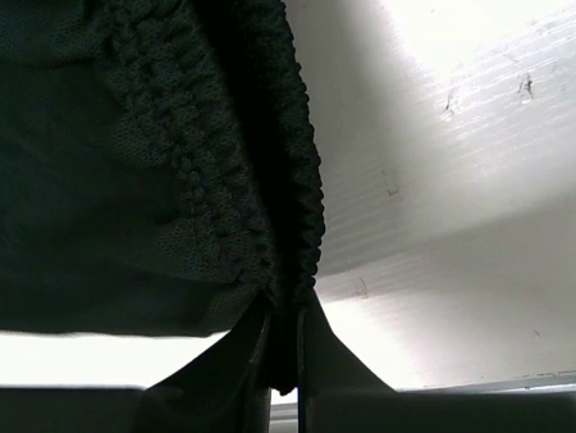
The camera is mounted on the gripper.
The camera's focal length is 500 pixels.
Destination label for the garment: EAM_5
What distance separates the stretchy waistband @ (247, 183) from the camera in meters? Round it.
approx. 0.16 m
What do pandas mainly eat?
Pandas mainly eat bamboo.
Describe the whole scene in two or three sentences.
A dark piece of fabric with a ruched, elastic-looking edge takes up the left side of the view, and the tips of a black gripper meet at the end of that edge. Behind it is a pale, shiny surface with fine lines, small dark scuffs and bright glare.
Distance between the stretchy waistband @ (247, 183) and pixel (39, 181) please
Use meters. Round it.
approx. 0.14 m
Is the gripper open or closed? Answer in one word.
Closed
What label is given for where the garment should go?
EAM_5
